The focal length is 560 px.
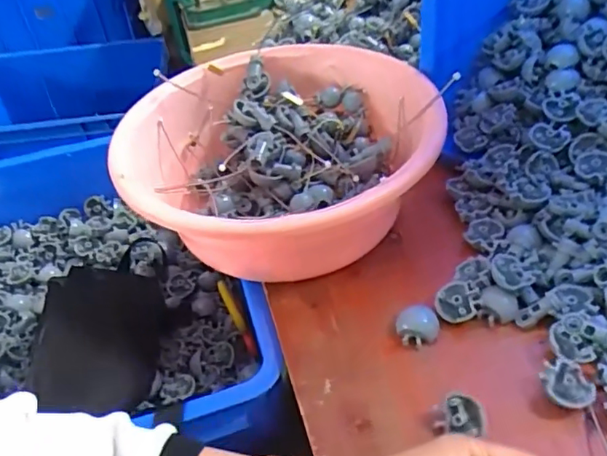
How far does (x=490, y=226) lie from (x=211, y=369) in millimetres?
346

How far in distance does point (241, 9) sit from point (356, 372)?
3.996 ft

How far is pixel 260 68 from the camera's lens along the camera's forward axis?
2.330 ft

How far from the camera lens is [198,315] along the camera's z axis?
0.748m

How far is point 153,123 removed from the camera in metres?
0.666

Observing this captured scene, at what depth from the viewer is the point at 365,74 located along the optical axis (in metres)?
0.704

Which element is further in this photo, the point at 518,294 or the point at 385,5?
the point at 385,5

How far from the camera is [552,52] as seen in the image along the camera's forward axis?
25.88 inches

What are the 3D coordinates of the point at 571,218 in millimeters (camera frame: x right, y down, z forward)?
(250, -9, 525)

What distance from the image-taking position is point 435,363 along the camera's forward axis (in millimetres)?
477

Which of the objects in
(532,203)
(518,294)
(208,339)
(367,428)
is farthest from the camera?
(208,339)

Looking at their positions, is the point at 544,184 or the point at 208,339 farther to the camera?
the point at 208,339

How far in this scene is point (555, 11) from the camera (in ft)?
2.280

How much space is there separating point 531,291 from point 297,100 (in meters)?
0.351

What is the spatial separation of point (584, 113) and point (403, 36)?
41.7 cm

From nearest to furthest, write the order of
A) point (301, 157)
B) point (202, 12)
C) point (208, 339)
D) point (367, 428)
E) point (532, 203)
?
point (367, 428), point (532, 203), point (301, 157), point (208, 339), point (202, 12)

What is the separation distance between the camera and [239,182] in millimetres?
650

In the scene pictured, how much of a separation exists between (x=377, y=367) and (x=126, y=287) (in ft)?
1.243

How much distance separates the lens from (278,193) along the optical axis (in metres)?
0.624

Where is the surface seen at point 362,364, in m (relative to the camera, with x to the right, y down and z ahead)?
(0.050, 0.116, 0.479)

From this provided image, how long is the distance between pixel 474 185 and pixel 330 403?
294 mm

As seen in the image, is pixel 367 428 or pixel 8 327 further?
pixel 8 327

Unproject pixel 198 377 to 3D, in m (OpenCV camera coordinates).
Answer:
(-0.120, 0.170, 0.640)
